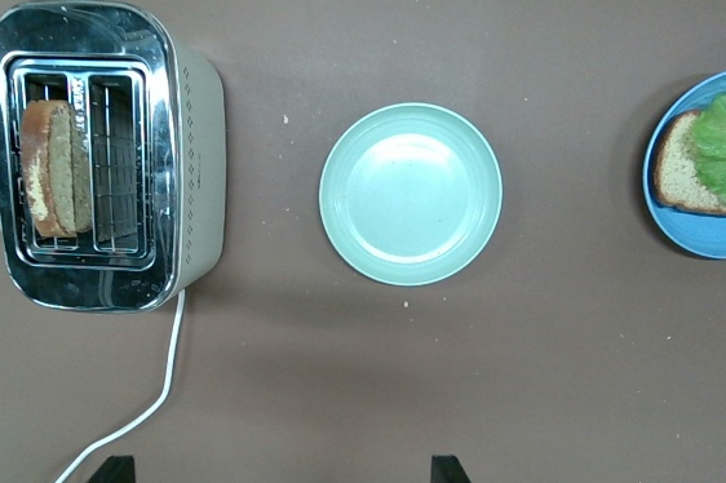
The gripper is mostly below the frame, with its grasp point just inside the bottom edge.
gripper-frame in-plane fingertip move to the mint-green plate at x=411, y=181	right 0.115 m, then up 0.134 m
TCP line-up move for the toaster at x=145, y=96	left 0.124 m, then up 0.182 m
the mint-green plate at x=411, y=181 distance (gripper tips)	0.446 m
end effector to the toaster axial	0.240 m
